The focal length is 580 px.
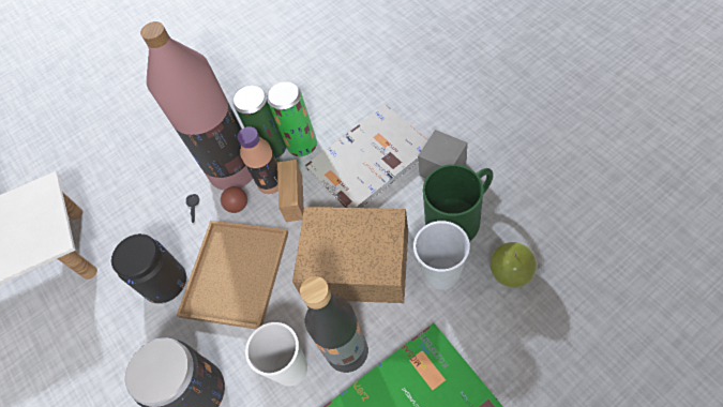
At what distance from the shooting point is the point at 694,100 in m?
0.940

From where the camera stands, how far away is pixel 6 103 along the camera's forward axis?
3.740 ft

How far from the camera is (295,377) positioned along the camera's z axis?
758mm

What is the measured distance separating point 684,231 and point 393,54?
1.885ft

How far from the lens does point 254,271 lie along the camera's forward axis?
2.902 ft

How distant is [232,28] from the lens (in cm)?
116.6

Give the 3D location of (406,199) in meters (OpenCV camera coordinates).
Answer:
(0.071, -0.006, 0.916)

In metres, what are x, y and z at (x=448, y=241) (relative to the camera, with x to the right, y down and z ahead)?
(0.123, 0.054, 0.816)

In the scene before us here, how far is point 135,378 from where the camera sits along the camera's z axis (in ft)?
2.290

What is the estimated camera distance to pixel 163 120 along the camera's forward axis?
1.066 metres

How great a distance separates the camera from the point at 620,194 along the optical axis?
2.862 ft

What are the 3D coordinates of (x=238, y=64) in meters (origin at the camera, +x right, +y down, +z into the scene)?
(-0.234, -0.264, 1.113)

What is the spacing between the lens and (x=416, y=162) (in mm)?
947
